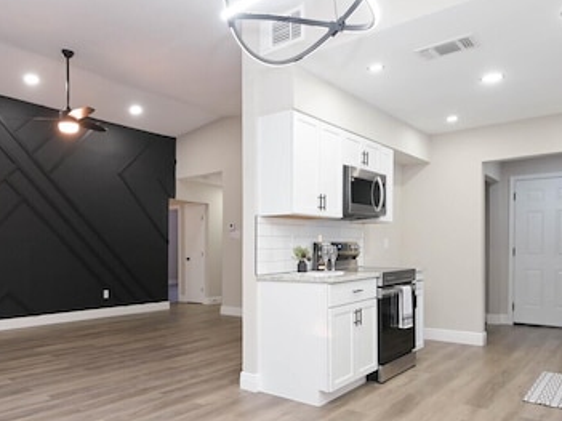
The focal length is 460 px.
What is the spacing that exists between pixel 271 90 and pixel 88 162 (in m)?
4.59

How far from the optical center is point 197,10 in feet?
13.6

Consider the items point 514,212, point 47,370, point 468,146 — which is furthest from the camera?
point 514,212

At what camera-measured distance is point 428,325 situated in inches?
240

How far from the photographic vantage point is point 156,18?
431 cm

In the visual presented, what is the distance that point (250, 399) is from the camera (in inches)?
136

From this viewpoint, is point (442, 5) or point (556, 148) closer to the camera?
point (442, 5)

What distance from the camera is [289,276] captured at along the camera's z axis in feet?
12.0

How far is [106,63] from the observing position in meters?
5.56

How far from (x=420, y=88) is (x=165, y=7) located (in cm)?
243

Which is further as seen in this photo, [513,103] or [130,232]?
[130,232]

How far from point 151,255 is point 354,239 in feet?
14.4

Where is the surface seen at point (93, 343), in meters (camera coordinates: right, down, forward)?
(-2.34, 1.65, 5.37)

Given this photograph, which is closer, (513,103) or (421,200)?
(513,103)

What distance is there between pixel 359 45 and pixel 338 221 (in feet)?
6.31

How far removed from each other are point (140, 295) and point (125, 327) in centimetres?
157

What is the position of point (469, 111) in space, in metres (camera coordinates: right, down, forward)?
(2.00, -1.04, 5.39)

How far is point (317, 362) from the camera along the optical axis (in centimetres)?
339

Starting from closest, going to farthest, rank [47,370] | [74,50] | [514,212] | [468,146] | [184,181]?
[47,370] < [74,50] < [468,146] < [514,212] < [184,181]

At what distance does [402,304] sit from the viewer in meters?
4.39

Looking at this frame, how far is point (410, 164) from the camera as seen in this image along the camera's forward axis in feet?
21.0

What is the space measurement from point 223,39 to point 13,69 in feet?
9.58

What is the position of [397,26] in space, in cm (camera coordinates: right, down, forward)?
(77, -123, 338)
